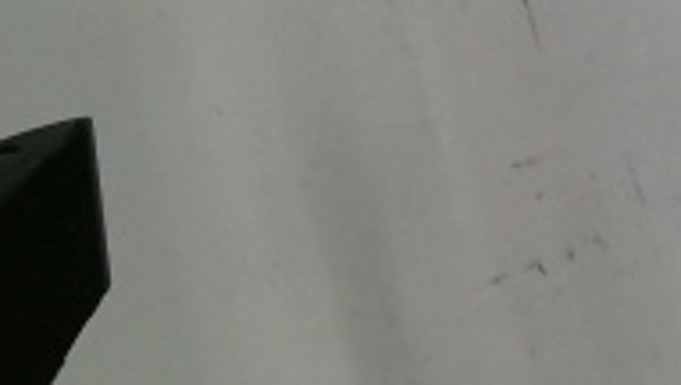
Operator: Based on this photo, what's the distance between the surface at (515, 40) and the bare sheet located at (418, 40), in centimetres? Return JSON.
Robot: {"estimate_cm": 2.6}
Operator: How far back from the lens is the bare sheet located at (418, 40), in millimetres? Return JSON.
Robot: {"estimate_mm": 207}
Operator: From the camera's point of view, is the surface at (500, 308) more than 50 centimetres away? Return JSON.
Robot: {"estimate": false}
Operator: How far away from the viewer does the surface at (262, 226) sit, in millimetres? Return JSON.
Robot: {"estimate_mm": 208}
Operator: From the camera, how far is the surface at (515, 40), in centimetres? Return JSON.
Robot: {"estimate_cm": 20.7}
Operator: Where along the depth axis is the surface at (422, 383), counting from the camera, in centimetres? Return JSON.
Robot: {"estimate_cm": 20.8}
